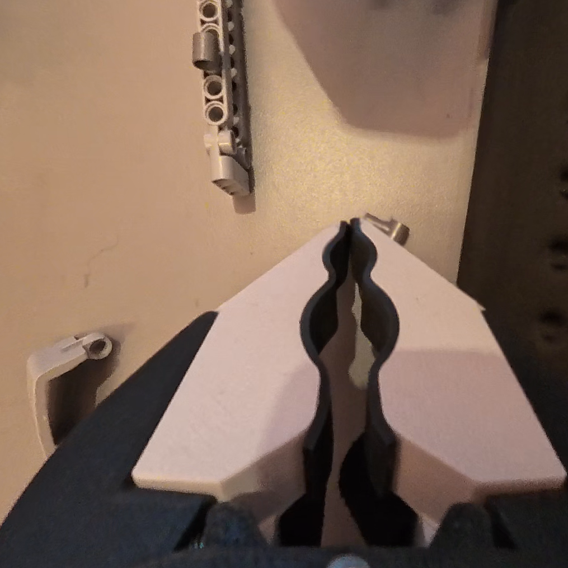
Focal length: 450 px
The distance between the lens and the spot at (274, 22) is 0.16 metres.
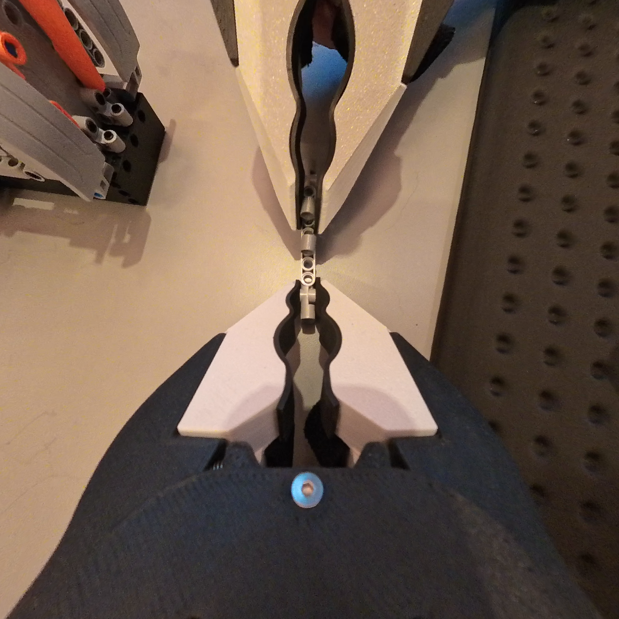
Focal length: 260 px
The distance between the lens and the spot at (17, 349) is 0.15 metres.
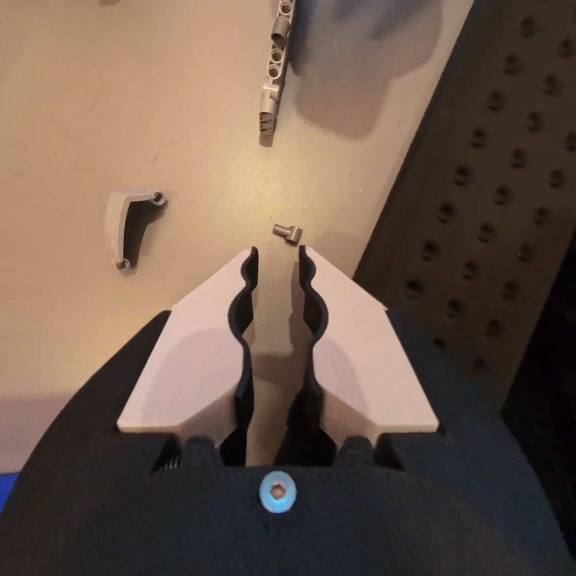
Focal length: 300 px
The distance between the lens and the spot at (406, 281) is 0.16 metres.
